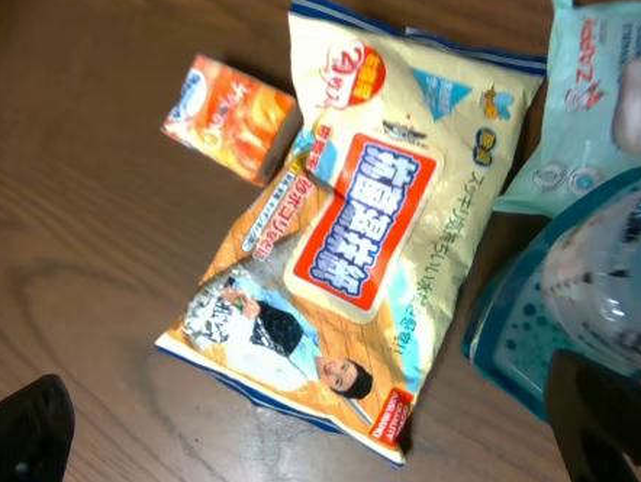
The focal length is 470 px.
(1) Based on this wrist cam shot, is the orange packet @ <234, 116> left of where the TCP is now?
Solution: yes
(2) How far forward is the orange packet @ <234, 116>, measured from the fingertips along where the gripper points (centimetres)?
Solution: 19.9 centimetres
